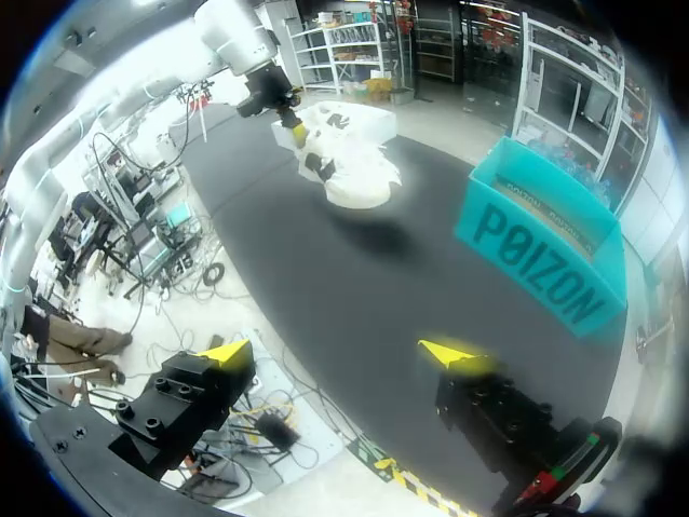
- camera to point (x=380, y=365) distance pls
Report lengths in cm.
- 33.8 cm
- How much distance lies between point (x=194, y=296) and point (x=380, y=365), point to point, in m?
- 1.569 m
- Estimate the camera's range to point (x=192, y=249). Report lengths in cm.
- 167.1 cm
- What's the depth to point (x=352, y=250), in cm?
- 47.2 cm
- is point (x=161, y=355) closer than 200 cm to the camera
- Yep
